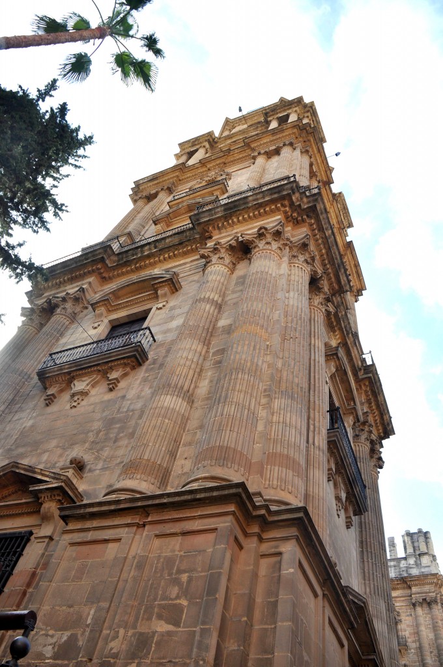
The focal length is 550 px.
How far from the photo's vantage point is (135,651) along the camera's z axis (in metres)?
7.23

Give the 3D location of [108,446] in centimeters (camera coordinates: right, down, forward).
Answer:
(-259, 259, 1258)

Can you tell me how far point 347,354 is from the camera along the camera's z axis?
2261 centimetres

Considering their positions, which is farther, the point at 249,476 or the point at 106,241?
the point at 106,241

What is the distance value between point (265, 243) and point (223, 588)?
10.8 metres

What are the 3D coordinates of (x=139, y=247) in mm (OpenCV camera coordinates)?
(-3203, -3356, 21469)

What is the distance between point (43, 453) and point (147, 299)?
23.5 feet

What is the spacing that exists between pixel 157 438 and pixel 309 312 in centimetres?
706

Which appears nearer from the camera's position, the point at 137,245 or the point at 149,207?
the point at 137,245

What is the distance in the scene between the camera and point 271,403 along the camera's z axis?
11.2 meters

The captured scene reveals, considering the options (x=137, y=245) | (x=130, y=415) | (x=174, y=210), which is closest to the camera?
(x=130, y=415)

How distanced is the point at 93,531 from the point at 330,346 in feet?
42.0

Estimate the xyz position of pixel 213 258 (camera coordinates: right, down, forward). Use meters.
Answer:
(-0.25, -2.30, 16.86)

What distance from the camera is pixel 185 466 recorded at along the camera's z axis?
1063 centimetres

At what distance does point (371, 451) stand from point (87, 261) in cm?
1415

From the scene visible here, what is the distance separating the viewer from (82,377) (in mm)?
15680

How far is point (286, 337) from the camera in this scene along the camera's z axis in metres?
13.0

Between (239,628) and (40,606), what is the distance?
3.38 m

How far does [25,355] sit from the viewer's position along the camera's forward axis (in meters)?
18.5

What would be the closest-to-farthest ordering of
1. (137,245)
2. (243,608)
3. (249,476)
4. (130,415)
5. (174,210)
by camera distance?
1. (243,608)
2. (249,476)
3. (130,415)
4. (137,245)
5. (174,210)

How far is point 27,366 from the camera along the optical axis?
17.9 meters

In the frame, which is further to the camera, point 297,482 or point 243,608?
point 297,482

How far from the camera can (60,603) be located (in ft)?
27.9
